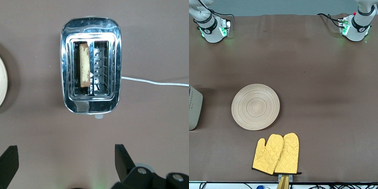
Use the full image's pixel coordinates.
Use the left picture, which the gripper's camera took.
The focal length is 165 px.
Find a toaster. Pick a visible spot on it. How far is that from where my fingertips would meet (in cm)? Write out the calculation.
Where the fingertips would meet: pixel (66, 147), depth: about 16.4 cm
Toaster: pixel (90, 65), depth: about 41.5 cm
Ahead = object depth - fingertip depth = 41.5 - 16.4 = 25.1 cm
Right of the fingertips: about 4.4 cm
Down from the fingertips: about -11.8 cm
Distance = sqrt(ahead^2 + right^2 + down^2) = sqrt(25.1^2 + 4.4^2 + (-11.8)^2) = 28.1 cm
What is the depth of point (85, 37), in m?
0.40
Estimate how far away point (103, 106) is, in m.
0.44
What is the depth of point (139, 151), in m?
0.66
